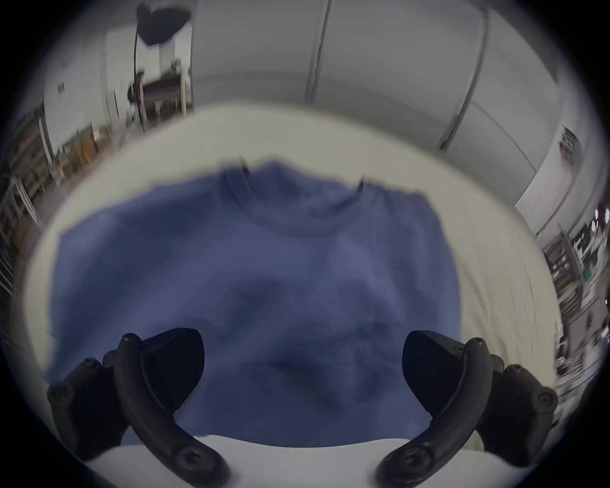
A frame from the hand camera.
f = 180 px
**Question:** Does the spot at pixel x=363, y=379 appear closer to the camera than the spot at pixel x=340, y=179 in this picture? Return JSON.
**Answer:** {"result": true}

**Question:** The spot at pixel x=379, y=260 is how far from the camera in mm? Return JSON.
**Answer:** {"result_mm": 164}

**Question:** I'd like the distance from the camera to the spot at pixel x=435, y=118. Use mm. Return JSON.
**Answer:** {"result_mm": 809}

**Question:** I need to know which of the spot at pixel x=359, y=165 and the spot at pixel x=220, y=253 is farther from the camera. Return JSON.
**Answer:** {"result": "spot at pixel x=359, y=165"}

**Question:** camera to the spot at pixel x=334, y=227 distance pls
Use mm. Return JSON.
**Answer:** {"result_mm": 177}

